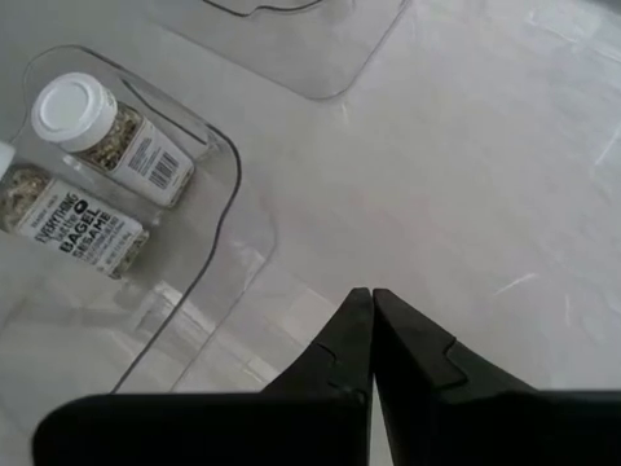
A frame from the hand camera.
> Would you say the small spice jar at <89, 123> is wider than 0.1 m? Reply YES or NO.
NO.
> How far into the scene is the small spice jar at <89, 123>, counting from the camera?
0.233 m.
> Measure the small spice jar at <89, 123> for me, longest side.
0.111 m.
